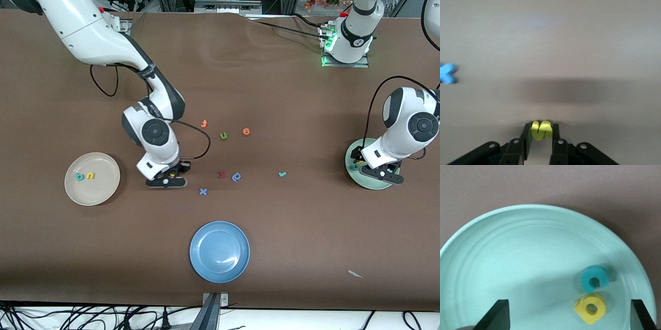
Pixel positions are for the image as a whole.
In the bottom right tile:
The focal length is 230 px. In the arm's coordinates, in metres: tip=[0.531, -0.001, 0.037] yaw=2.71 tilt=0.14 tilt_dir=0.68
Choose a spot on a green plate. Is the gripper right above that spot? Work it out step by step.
Green plate: at (484, 259)
Going straight down, the gripper lands at: (575, 279)
Error right in the image ≈ -0.083 m
Error up in the image ≈ 0.019 m
Image right, in the arm's axes = (cos(yaw), sin(yaw)) = (cos(2.71), sin(2.71)) = (-0.908, 0.418)
Image up, in the arm's axes = (-sin(yaw), cos(yaw)) = (-0.418, -0.908)
Move = error right · image right + error up · image up = -0.083 · (-0.908, 0.418) + 0.019 · (-0.418, -0.908) = (0.067, -0.052) m
New position = tip + move = (0.531, -0.001) + (0.067, -0.052) = (0.598, -0.053) m
Distance to move = √(0.067² + (-0.052)²) = 0.085 m
Lined up (within 0.02 m)? 0.085 ≥ 0.02, so no
